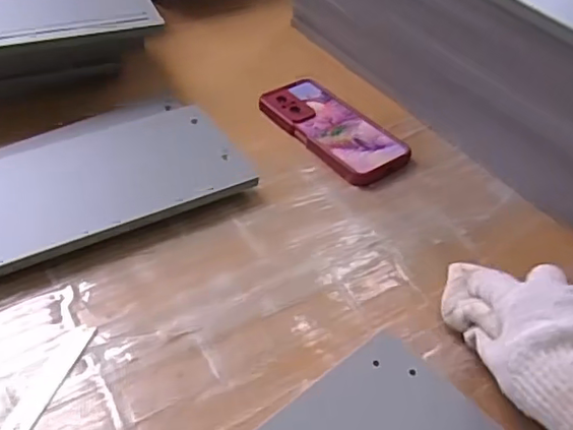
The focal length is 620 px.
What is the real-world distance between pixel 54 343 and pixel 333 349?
0.689 feet

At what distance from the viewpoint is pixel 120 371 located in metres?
0.45

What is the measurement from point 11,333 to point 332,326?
0.809ft

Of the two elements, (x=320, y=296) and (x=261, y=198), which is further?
(x=261, y=198)

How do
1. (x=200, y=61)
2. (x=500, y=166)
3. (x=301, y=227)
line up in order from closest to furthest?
(x=301, y=227) → (x=500, y=166) → (x=200, y=61)

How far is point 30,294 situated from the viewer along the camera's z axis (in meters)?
0.49

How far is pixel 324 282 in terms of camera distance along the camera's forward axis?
1.751ft

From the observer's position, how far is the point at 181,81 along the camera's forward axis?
0.73 metres

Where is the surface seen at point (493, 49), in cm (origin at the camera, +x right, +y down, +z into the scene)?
(19.2, -15.5, 59.8)

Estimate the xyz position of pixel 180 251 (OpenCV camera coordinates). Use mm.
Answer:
(-92, 32, 535)

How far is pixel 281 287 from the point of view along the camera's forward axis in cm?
52.4

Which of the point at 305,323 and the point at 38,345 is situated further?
the point at 305,323

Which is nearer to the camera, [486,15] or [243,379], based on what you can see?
[243,379]

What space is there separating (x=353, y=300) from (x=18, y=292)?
0.894 feet

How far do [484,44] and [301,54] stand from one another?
0.25m

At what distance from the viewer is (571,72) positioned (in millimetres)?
544

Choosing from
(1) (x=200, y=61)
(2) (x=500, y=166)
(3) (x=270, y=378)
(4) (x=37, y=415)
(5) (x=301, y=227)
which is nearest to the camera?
(4) (x=37, y=415)

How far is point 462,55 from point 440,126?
92 mm

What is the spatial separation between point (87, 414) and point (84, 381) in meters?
0.03

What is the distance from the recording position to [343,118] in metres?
0.69

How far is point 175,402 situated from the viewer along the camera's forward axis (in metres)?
0.44

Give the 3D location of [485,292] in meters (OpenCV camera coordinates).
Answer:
(0.142, 0.055, 0.472)

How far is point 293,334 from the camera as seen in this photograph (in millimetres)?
493
